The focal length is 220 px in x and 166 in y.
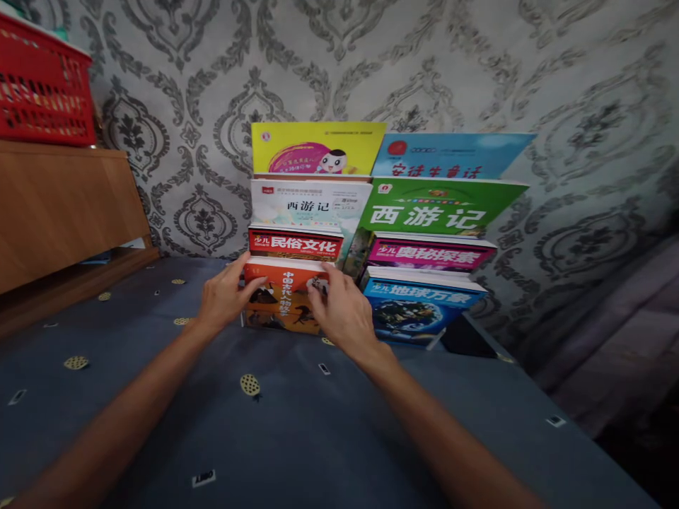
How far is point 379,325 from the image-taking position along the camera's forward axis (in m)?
0.443

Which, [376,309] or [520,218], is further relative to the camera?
[520,218]

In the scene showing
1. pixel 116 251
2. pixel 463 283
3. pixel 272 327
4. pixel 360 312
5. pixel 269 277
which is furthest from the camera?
pixel 116 251

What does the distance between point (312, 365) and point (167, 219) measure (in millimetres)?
697

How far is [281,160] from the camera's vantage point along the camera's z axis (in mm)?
333

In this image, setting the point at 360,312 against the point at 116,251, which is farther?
the point at 116,251

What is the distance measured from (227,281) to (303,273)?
11.8cm

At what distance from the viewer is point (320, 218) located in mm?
357

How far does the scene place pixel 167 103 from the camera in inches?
17.59

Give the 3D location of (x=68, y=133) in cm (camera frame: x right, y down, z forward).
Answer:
(-51.9, -32.1, 30.0)

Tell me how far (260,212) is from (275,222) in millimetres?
33

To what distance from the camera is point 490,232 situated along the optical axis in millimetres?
786

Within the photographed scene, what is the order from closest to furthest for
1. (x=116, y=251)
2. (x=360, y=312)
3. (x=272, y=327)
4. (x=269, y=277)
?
1. (x=360, y=312)
2. (x=269, y=277)
3. (x=272, y=327)
4. (x=116, y=251)

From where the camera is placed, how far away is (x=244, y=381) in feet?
1.047

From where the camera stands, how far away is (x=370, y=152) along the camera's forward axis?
1.114ft

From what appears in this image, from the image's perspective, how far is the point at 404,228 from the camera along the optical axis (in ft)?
1.284

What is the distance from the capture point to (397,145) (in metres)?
0.339

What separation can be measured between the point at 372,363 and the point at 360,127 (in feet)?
1.251

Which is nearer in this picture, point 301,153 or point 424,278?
point 301,153

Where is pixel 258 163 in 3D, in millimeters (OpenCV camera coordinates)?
(-124, -191, 331)

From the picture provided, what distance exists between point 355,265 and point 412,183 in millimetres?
195

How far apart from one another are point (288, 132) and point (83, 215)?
54.3 cm

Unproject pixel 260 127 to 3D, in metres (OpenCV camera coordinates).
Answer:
(-0.110, -0.239, 0.298)
